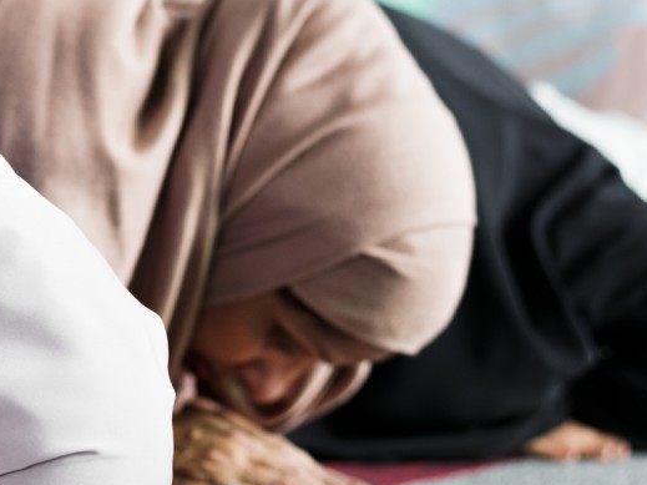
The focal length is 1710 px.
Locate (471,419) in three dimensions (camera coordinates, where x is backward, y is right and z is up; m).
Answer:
(-1.96, 0.17, -0.20)

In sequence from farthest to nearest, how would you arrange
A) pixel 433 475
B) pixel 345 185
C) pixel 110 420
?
pixel 433 475 > pixel 345 185 > pixel 110 420

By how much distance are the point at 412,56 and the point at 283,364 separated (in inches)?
17.3

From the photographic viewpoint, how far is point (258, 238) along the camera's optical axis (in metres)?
1.57

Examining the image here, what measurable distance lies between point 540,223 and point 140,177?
61 cm

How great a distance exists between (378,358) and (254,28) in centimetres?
33

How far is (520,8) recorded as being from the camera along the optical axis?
3.26 m

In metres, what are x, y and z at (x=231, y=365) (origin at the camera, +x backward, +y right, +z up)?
(-1.70, -0.09, -0.12)

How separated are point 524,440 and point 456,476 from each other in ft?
0.62

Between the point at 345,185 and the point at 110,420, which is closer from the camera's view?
the point at 110,420

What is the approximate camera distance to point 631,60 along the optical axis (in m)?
3.10

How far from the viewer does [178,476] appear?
60.0 inches

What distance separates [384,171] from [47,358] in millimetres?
620

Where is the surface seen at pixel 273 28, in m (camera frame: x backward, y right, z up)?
(-1.61, -0.05, 0.20)

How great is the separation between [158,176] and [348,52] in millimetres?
221

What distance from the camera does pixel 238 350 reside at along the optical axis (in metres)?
1.66

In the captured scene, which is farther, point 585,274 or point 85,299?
point 585,274

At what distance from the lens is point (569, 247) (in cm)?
199

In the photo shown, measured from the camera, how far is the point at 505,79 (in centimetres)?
218

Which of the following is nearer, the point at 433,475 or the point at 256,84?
the point at 256,84

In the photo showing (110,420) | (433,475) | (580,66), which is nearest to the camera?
(110,420)

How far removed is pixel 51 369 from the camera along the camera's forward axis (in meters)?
0.97

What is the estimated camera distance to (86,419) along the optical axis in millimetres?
972
